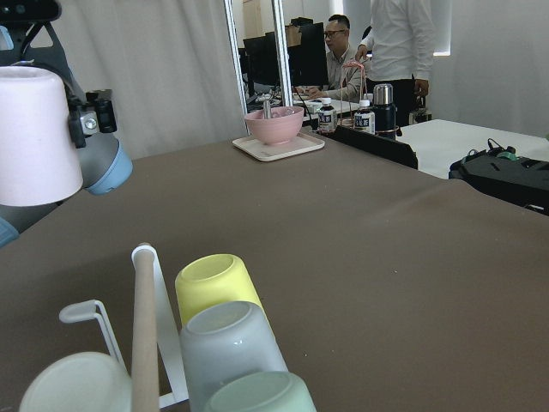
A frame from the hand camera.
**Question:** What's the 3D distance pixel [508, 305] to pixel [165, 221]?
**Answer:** Roughly 24.8 inches.

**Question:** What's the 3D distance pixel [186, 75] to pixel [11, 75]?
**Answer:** Roughly 68.3 inches.

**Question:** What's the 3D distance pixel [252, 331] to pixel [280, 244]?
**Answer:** Roughly 17.0 inches.

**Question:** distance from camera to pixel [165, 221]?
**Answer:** Roughly 32.8 inches.

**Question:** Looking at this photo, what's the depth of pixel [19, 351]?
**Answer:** Roughly 19.9 inches.

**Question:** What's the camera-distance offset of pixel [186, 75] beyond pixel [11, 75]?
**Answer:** Roughly 64.3 inches.

